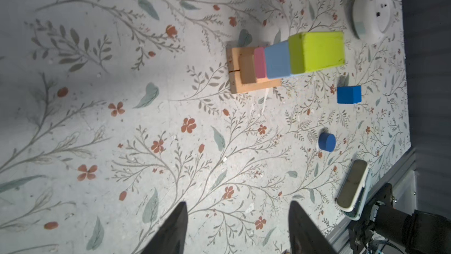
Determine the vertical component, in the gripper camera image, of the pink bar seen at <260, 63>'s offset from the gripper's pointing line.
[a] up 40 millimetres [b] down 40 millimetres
a

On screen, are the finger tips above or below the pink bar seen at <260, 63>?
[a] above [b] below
b

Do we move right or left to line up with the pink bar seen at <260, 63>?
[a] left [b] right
b

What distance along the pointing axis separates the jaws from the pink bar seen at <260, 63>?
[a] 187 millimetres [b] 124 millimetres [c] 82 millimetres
b

